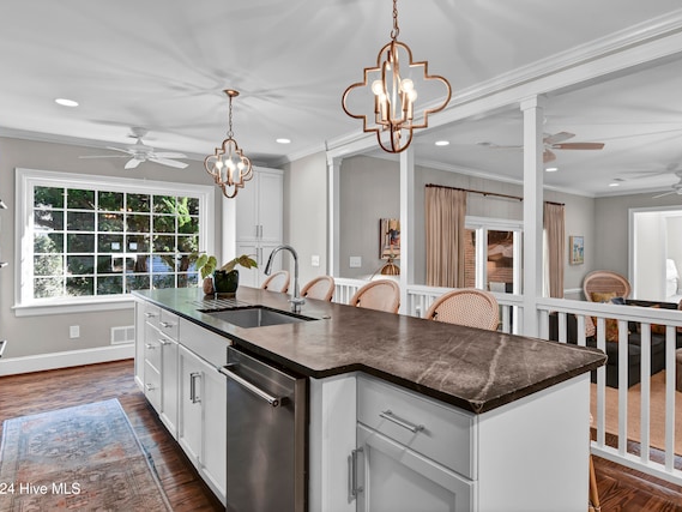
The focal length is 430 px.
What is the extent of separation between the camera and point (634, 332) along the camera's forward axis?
499 cm

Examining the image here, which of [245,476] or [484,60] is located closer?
[245,476]

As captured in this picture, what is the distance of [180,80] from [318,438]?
9.09 ft

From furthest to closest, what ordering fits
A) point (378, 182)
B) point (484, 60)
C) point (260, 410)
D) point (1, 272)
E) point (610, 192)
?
1. point (610, 192)
2. point (378, 182)
3. point (1, 272)
4. point (484, 60)
5. point (260, 410)

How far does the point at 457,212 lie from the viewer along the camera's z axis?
585 cm

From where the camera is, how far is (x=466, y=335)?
1754 mm

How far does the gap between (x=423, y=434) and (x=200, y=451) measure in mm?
1444

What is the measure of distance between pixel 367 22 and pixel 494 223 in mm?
4800

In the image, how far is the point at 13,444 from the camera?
112 inches

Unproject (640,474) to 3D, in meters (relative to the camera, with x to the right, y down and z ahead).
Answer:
(1.67, 1.21, 2.35)

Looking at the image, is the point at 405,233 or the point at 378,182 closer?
the point at 405,233

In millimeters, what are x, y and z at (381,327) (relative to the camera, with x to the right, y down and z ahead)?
(181, 316, 1898)

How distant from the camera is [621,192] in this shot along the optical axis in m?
8.00

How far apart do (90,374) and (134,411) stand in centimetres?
142

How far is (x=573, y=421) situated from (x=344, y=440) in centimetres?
69

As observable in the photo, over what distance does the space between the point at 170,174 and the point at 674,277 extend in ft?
31.2

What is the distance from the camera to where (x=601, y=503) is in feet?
6.88

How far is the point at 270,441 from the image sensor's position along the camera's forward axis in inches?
56.4

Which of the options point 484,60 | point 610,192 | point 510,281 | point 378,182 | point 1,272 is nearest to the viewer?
point 484,60

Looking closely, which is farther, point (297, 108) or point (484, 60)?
point (297, 108)

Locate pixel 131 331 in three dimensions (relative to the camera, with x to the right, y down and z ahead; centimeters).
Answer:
(-241, 87, 507)

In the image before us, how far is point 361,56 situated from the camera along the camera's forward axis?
107 inches

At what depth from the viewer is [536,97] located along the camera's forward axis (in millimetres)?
2784
